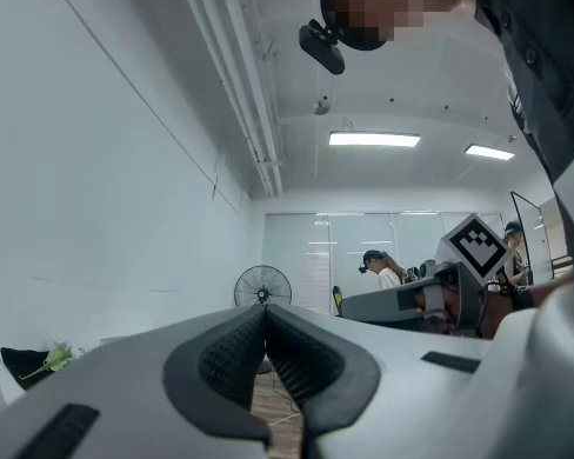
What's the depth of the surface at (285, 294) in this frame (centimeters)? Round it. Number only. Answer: 230
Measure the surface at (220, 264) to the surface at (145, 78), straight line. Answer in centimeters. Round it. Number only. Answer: 180
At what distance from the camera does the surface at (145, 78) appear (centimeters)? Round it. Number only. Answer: 65
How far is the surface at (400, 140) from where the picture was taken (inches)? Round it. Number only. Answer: 74
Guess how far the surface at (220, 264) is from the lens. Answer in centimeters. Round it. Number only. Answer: 188
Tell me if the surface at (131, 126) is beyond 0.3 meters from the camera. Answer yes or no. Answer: Yes.
